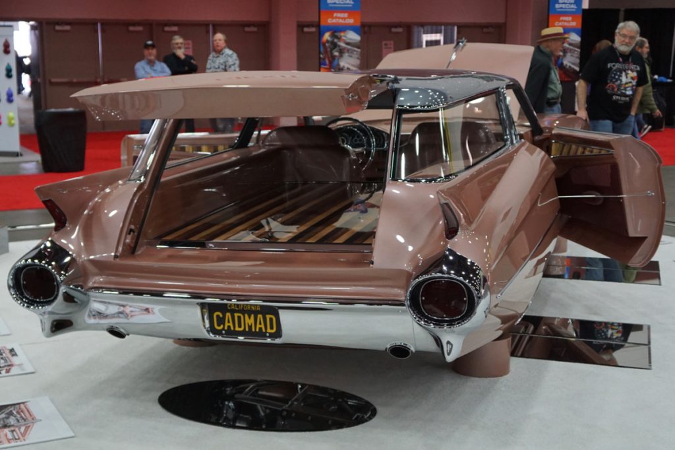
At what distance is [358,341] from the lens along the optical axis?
2.88 m

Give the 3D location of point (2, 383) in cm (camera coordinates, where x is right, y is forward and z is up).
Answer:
(-147, 351, -69)

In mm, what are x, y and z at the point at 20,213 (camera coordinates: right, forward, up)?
(-3045, 7699, 111)

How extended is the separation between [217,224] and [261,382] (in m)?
0.83

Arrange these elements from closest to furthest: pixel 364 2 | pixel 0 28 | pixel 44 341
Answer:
pixel 44 341
pixel 0 28
pixel 364 2

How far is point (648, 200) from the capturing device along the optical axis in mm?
3939

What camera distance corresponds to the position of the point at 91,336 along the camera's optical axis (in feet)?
13.8

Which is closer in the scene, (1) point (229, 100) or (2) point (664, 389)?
(1) point (229, 100)

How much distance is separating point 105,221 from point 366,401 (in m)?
1.30

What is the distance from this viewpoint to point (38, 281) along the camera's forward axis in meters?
3.17

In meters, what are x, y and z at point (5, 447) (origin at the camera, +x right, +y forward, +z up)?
(-1.19, 2.87, -0.79)

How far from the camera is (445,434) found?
2.97 m

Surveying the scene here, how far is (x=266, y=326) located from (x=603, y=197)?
2.12 metres

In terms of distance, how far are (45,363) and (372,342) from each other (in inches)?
69.2

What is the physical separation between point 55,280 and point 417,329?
1.42m

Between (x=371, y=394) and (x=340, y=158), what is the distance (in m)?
1.86

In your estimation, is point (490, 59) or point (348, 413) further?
point (490, 59)

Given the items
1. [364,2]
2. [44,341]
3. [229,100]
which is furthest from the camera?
[364,2]

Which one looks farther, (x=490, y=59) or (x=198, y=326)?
(x=490, y=59)

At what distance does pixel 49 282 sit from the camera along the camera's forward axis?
3.15m

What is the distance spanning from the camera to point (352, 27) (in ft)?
51.1

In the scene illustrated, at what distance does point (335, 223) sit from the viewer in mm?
3846

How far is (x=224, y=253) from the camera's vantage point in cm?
322
